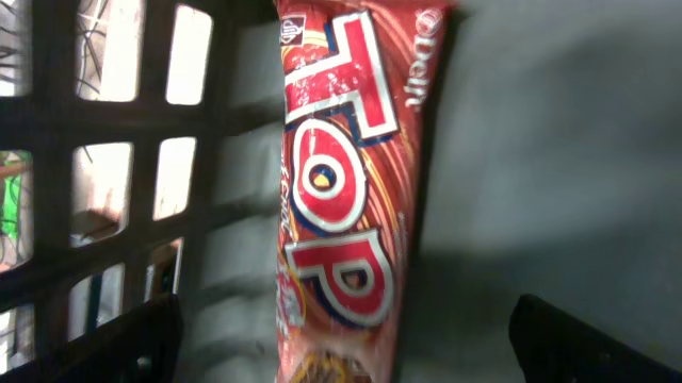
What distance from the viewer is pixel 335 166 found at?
3.77 inches

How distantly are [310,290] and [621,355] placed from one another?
0.252ft

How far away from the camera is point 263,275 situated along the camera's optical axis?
0.132m

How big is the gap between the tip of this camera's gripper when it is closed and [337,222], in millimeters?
25

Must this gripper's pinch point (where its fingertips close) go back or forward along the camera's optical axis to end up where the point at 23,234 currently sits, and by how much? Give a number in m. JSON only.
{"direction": "back", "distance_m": 0.027}

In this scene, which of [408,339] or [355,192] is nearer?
[355,192]

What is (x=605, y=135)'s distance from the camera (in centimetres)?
9.6

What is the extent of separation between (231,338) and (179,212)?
6.5 centimetres

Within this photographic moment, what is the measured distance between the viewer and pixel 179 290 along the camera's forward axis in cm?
12.0

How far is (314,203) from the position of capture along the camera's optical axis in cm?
10.0

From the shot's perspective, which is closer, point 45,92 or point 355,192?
point 45,92

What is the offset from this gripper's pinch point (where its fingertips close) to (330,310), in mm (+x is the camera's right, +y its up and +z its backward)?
(-3, -4, -14)

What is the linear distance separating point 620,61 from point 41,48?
0.131 m

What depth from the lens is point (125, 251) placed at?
3.68 inches

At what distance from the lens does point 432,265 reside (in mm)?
117

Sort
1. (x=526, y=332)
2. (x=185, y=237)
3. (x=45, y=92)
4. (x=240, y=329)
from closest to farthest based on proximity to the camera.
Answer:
1. (x=45, y=92)
2. (x=526, y=332)
3. (x=185, y=237)
4. (x=240, y=329)

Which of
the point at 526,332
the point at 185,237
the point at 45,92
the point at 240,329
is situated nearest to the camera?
the point at 45,92

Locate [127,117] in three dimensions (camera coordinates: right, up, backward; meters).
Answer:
(-0.051, 0.018, -0.081)

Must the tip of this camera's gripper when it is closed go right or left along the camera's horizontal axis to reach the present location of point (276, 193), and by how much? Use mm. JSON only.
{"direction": "left", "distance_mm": 22}

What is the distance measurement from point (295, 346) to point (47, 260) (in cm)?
7.4

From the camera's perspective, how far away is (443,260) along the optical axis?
4.55 inches

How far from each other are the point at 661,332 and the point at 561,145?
0.067m

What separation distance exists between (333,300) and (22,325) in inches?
2.94

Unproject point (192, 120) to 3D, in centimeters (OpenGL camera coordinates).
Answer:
(-4.4, 2.1, -10.0)

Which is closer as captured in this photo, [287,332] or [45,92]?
[45,92]

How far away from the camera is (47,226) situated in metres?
0.072

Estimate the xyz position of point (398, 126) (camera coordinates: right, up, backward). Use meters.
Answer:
(0.014, 0.017, -0.092)
